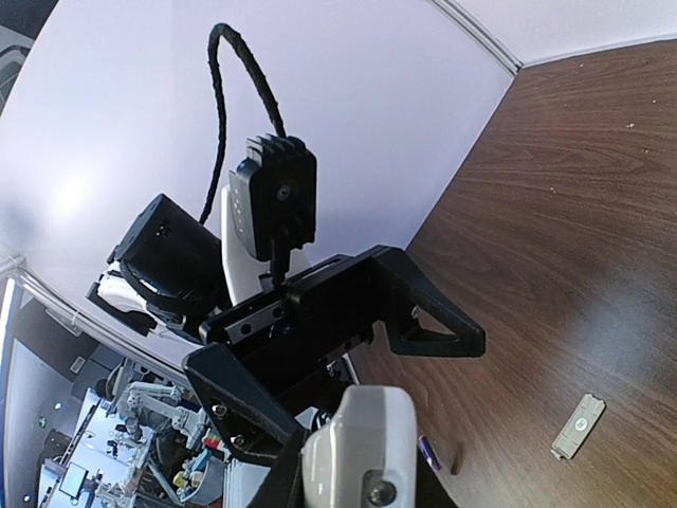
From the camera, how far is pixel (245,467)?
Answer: about 30.0 inches
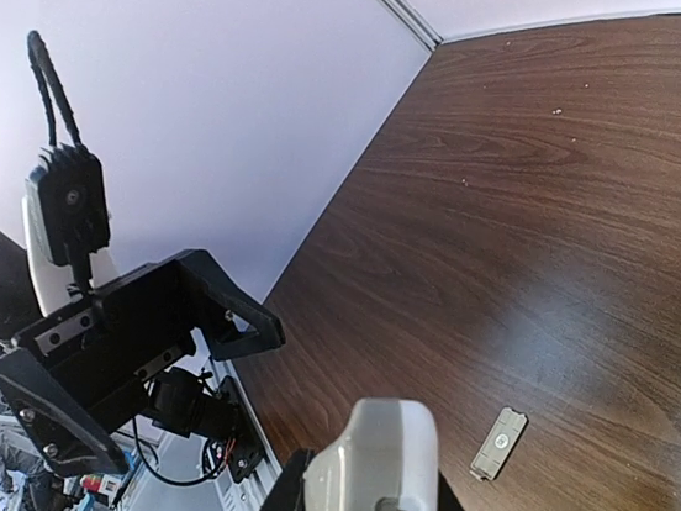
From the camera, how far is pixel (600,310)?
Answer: about 11.0 inches
